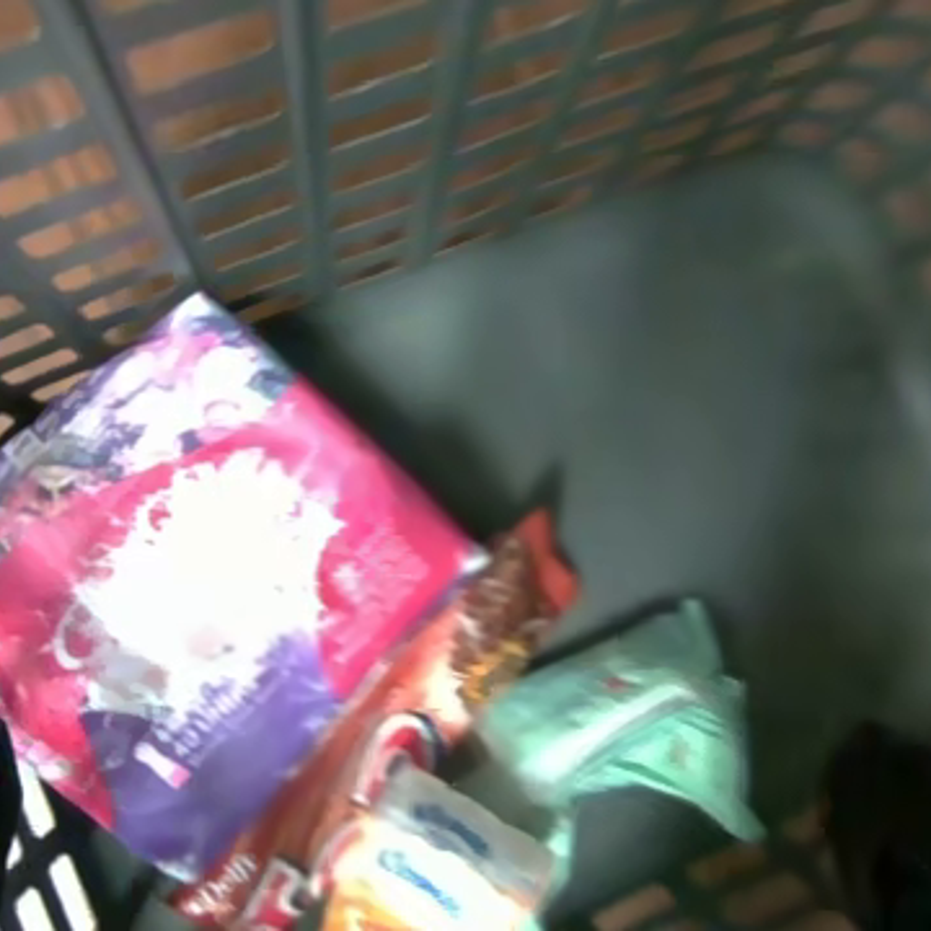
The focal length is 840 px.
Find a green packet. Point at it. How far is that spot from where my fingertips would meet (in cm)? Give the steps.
Where the fingertips would meet: pixel (409, 764), depth ~ 9.5 cm
Green packet: pixel (621, 720), depth ~ 26.7 cm
Forward = object depth - fingertip depth = 26.7 - 9.5 = 17.2 cm
Right of the fingertips ~ 6.6 cm
Down from the fingertips ~ 4.7 cm
Distance = sqrt(forward**2 + right**2 + down**2) = sqrt(17.2**2 + 6.6**2 + 4.7**2) = 19.0 cm
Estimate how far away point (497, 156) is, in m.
0.239
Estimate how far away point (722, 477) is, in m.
0.325
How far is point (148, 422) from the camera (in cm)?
23.9
